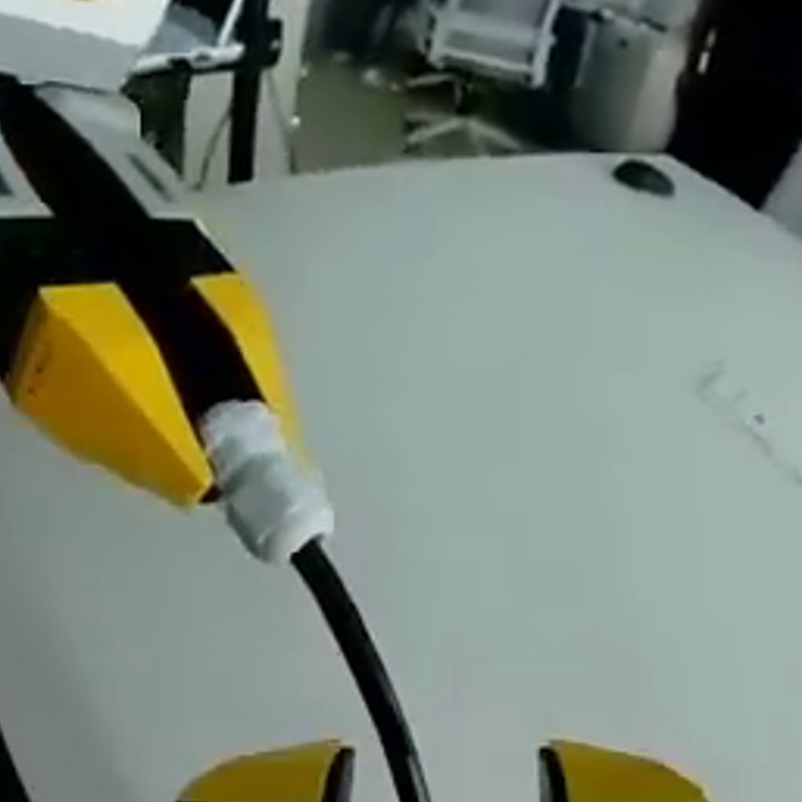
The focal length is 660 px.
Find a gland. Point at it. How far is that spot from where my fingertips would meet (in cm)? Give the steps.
Where the fingertips would meet: at (440, 732), depth ~ 12.5 cm
Gland: at (260, 479), depth ~ 12.1 cm
Ahead = object depth - fingertip depth = 12.1 - 12.5 = -0.4 cm
Right of the fingertips ~ -3.4 cm
Down from the fingertips ~ -5.3 cm
Distance = sqrt(ahead**2 + right**2 + down**2) = sqrt((-0.4)**2 + (-3.4)**2 + (-5.3)**2) = 6.3 cm
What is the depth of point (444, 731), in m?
0.291
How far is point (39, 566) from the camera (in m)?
0.300
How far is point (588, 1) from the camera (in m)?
2.941
